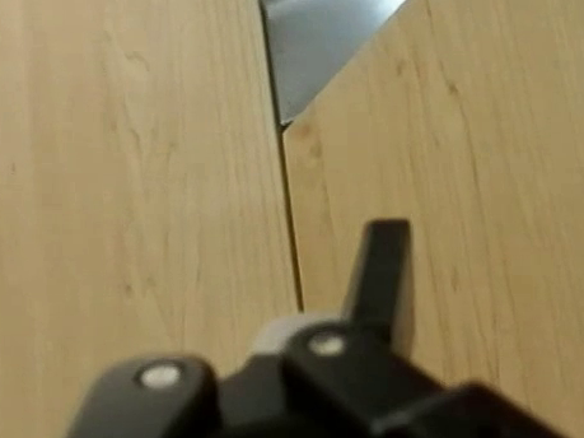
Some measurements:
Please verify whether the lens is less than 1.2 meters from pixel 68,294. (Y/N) Y
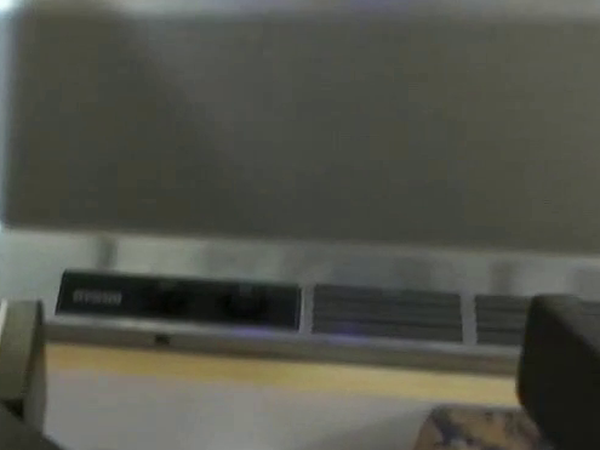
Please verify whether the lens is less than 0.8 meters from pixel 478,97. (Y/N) Y
